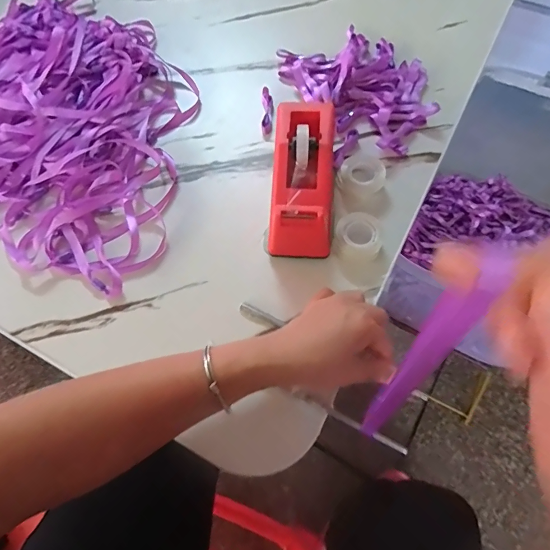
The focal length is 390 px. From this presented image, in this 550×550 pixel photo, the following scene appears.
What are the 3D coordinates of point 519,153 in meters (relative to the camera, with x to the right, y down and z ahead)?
(0.797, -0.395, 1.286)

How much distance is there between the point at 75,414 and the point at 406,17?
0.65 m

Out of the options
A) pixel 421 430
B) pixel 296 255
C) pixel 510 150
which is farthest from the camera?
pixel 510 150

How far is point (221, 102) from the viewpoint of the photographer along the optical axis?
507mm

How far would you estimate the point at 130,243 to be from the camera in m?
0.41

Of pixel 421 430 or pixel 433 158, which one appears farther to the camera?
pixel 421 430

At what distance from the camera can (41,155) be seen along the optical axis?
447 mm

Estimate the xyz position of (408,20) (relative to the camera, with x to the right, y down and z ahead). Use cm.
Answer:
(19.3, -36.9, 57.1)

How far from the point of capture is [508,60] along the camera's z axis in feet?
4.54

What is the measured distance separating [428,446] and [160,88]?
3.264 ft

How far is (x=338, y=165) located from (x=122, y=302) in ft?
0.88

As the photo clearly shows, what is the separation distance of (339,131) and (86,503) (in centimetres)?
53.7

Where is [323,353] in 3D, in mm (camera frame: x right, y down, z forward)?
(37, 60, 300)

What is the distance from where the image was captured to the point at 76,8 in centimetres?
60.2

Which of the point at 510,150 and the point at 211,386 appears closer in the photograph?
the point at 211,386

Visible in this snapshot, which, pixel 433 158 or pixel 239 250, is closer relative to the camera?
pixel 239 250

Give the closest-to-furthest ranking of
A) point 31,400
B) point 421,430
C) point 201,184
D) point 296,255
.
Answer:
point 31,400
point 296,255
point 201,184
point 421,430

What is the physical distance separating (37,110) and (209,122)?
199 millimetres

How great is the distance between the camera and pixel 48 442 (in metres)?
0.25

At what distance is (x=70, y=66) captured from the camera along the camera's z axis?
512 millimetres

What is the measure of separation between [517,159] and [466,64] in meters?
0.94

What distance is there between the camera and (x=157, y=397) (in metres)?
0.27

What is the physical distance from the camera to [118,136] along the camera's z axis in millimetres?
473
